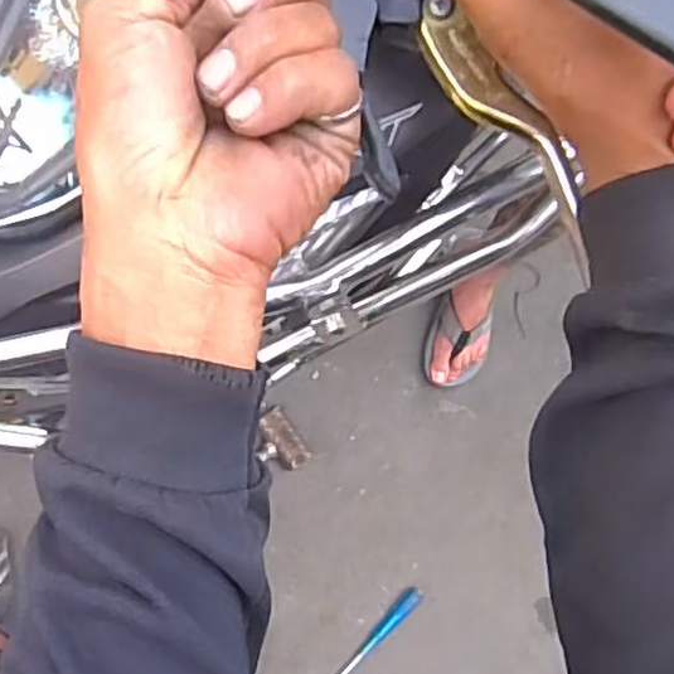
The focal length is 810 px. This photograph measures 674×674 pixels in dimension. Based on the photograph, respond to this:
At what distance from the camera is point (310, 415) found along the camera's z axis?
4.245 ft

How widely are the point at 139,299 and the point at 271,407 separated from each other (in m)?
1.04

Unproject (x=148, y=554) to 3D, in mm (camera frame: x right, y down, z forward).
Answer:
(-56, 65, 231)

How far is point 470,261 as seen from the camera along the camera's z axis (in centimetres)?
49.1

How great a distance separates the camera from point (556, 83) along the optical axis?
0.29 m

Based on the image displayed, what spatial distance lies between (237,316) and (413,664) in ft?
4.08

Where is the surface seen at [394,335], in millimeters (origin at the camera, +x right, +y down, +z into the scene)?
(92, 2, 1327)

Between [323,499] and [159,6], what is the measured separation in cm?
111.2

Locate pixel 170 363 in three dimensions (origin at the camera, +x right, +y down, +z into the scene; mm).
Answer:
(-50, 8, 240)

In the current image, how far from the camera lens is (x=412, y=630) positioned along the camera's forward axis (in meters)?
1.34

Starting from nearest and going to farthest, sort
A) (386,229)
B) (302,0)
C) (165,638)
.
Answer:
(165,638), (302,0), (386,229)

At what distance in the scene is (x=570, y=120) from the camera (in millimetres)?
291

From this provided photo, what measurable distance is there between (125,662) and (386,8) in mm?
250

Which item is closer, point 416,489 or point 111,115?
point 111,115

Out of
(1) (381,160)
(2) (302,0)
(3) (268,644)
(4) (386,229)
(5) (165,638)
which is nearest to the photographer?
(5) (165,638)

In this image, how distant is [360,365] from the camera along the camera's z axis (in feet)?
4.34

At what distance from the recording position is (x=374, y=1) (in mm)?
316

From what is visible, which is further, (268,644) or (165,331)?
(268,644)

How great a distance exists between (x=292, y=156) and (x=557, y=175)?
0.12 m

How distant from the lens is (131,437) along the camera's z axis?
24.2 centimetres

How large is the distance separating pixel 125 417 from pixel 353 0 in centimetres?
17.9

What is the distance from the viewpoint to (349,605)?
1.31m

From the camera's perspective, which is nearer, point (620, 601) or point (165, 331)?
point (165, 331)
